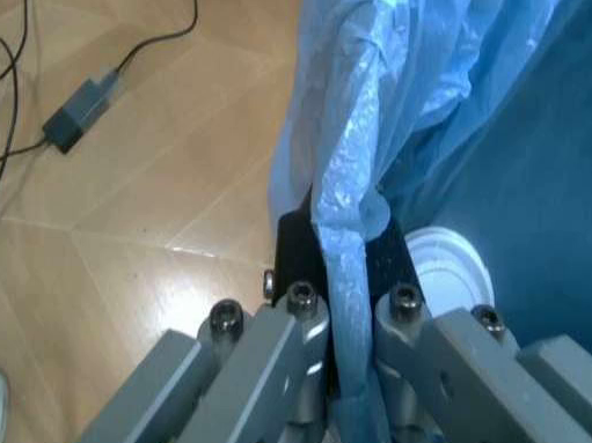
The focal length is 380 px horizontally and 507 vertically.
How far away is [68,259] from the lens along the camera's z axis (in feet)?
2.445

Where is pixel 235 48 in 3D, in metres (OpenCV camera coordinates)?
(-0.144, -0.317, 0.901)

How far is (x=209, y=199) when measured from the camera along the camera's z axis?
2.664 ft

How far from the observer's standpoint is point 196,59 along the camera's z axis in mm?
879

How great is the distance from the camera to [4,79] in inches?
31.54

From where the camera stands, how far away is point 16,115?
0.789 metres

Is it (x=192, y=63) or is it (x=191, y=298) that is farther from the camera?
(x=192, y=63)

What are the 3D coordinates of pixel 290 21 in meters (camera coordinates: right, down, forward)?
(-0.013, -0.384, 0.943)

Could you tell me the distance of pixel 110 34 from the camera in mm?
859

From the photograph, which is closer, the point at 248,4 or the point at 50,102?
the point at 50,102

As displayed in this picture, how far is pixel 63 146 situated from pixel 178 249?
0.286 meters

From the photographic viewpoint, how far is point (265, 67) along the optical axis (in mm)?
902

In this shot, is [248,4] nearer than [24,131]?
No

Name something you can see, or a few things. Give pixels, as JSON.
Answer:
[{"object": "crinkly light-blue plastic bag", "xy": [368, 132]}]

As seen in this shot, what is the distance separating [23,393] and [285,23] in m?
0.805

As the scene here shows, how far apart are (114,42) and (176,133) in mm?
226

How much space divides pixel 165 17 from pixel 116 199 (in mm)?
353

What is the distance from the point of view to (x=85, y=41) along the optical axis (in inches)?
33.32
